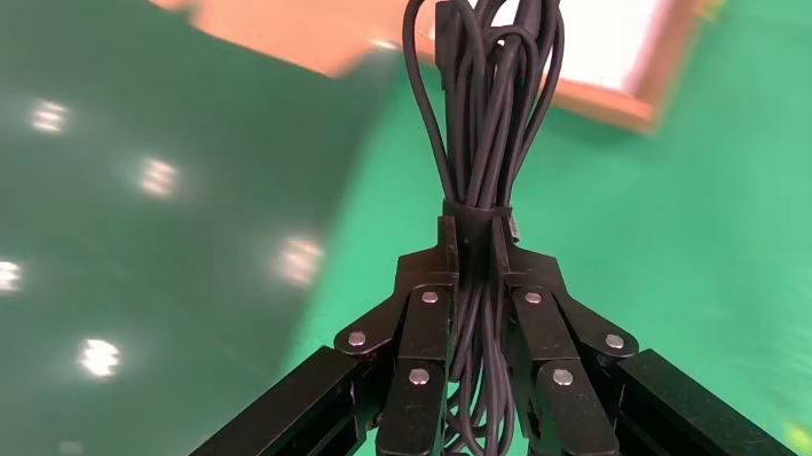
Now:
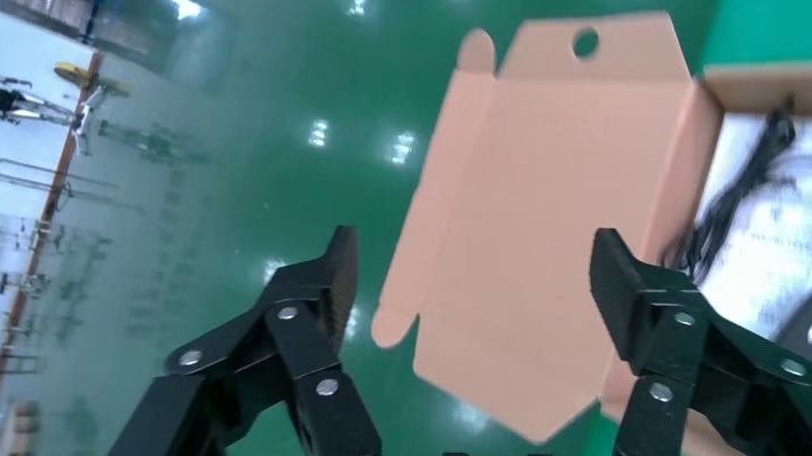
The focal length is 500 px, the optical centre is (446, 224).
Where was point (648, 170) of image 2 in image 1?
out of view
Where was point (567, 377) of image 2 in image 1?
[379, 26]
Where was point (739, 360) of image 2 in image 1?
on the gripper
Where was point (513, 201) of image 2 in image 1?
out of view
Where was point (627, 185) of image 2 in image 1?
out of view
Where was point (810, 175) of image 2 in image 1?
out of view
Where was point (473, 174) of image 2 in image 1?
out of view
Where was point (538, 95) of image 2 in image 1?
out of view
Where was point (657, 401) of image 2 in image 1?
on the gripper
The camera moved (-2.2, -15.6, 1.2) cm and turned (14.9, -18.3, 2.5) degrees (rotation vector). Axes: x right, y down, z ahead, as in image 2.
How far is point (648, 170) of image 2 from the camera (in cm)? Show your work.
In image 1: out of view, so can't triangulate
Depth ≈ 34.8 cm
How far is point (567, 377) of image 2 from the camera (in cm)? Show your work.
In image 1: (379, 26)
Lens distortion: small
Without the rotation = (379, 26) rotated by (-14.9, 18.3, -2.5) degrees = (535, 165)
Disparity in y = 165 - 377 = -212 px
Pixels from centre = 165 - 224 = -59 px
Depth = (focal length · move down - pixels from centre · move ahead) / disparity = (500 · (-15.6) - (-59) · 1.2) / (-212) = (-7800 - (-70.8)) / (-212) = -7729.2 / (-212) = 36.5 cm
